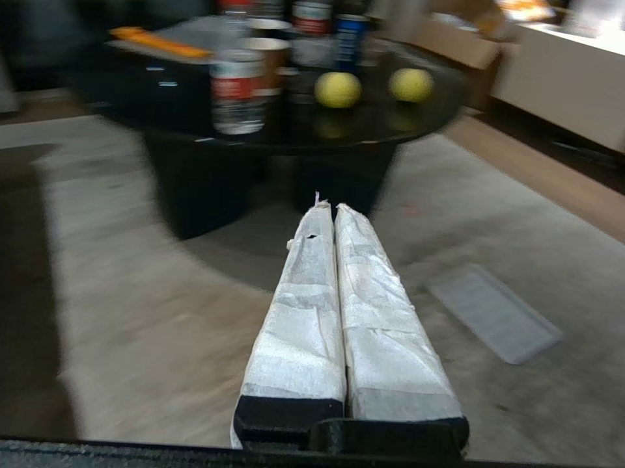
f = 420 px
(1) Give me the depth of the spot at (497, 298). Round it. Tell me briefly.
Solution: The depth is 1.09 metres.
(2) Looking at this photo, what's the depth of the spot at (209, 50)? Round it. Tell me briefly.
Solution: Somewhere near 1.06 metres.
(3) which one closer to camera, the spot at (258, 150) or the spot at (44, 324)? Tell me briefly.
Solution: The spot at (258, 150) is closest.
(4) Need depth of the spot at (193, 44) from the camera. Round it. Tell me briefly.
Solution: The depth is 1.08 metres.
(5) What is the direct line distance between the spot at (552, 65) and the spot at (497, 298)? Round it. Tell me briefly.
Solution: About 1.22 metres.
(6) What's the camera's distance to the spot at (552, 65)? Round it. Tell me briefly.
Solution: Looks like 1.78 metres.
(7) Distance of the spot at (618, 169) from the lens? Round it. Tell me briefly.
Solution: I'd estimate 1.77 metres.
